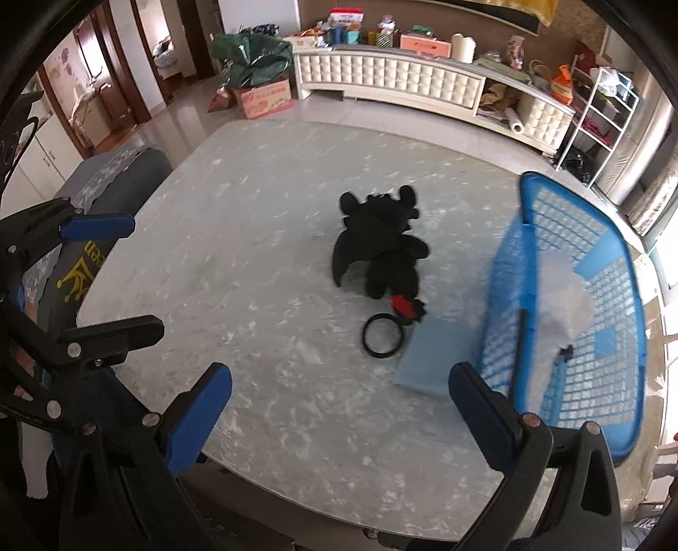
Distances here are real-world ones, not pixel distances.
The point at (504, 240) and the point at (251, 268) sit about 306 mm from each other.
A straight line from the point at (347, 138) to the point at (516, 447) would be 494 mm long.
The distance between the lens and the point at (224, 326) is 275 mm.
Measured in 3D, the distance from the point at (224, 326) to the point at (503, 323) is 284 mm.
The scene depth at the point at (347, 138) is 425 mm.
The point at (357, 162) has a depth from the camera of 390 mm.
